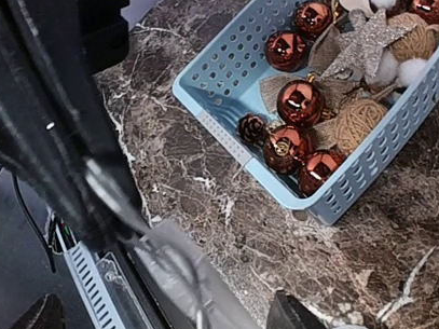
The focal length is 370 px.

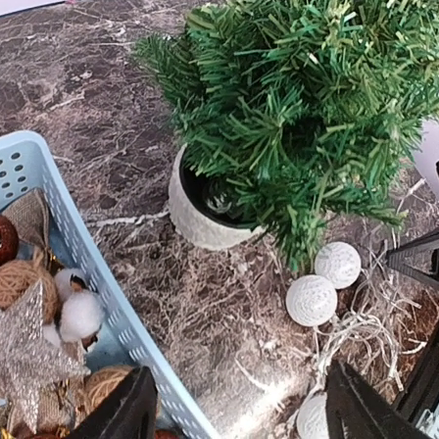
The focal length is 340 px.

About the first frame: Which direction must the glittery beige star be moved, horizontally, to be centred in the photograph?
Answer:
left
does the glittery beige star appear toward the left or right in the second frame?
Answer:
left
